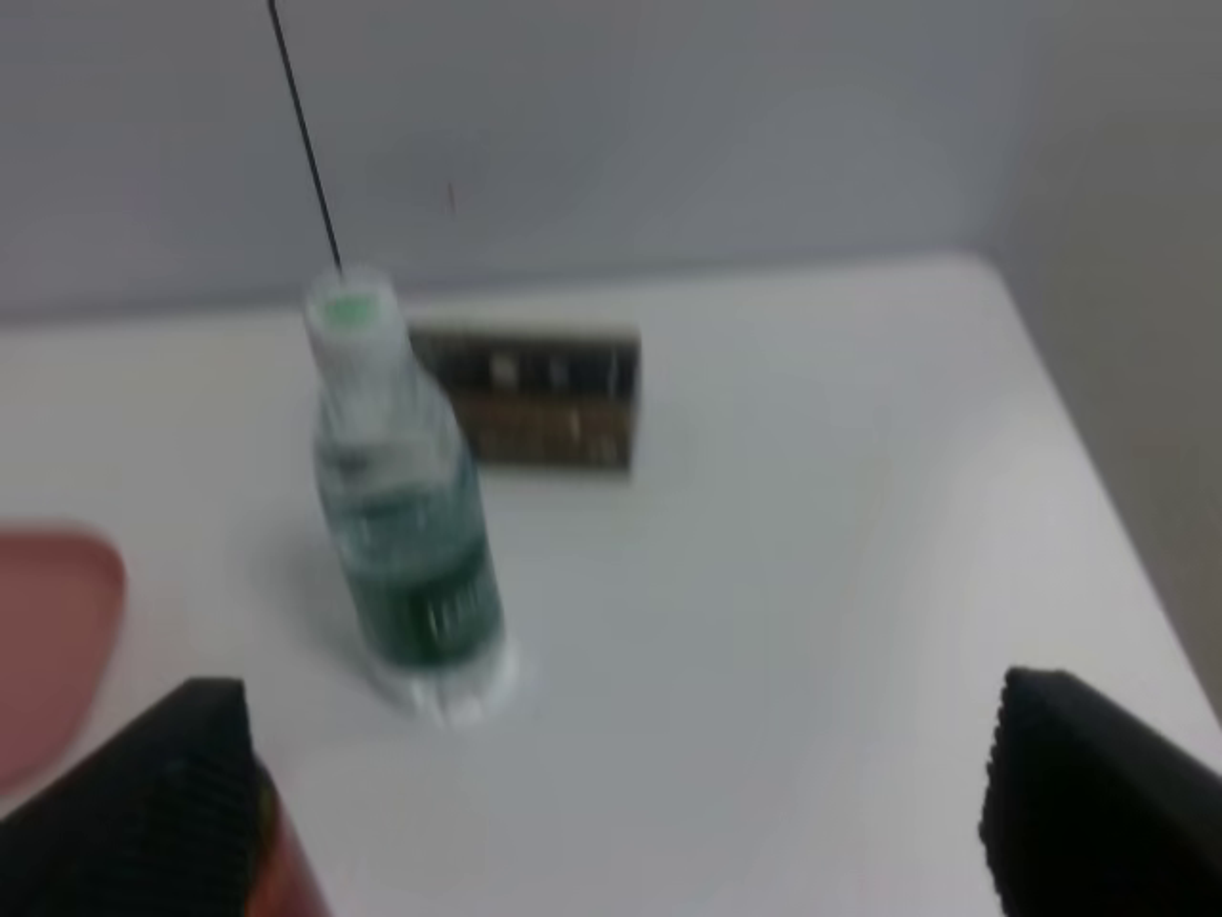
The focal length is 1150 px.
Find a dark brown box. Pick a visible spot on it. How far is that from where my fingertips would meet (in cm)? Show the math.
Where the fingertips would meet: at (651, 763), depth ≈ 12.0 cm
Dark brown box: at (531, 396), depth ≈ 56.4 cm
Forward = object depth − fingertip depth = 56.4 − 12.0 = 44.4 cm
Right of the fingertips ≈ -4.1 cm
Down from the fingertips ≈ -6.6 cm
Straight-line distance = √(forward² + right² + down²) = √(44.4² + (-4.1)² + (-6.6)²) = 45.1 cm
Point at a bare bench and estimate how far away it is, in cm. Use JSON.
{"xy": [802, 631], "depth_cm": 49.3}
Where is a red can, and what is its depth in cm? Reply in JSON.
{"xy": [289, 870], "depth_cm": 37.3}
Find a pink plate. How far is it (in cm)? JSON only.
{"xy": [50, 631], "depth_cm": 50.7}
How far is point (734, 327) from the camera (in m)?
0.637
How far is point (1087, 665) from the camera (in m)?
0.477
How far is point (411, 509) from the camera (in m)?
0.432
